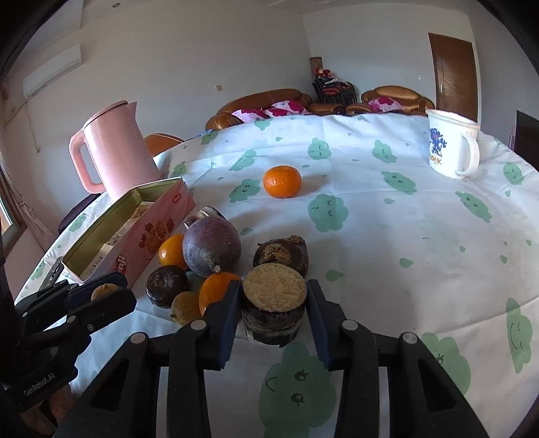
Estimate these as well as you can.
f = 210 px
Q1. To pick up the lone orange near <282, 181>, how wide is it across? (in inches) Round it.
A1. approx. 2 inches

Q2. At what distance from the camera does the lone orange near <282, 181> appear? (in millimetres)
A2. approx. 240 millimetres

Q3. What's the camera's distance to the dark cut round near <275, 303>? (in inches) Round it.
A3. approx. 4 inches

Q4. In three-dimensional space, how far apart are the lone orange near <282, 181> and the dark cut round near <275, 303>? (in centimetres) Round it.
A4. approx. 17 centimetres

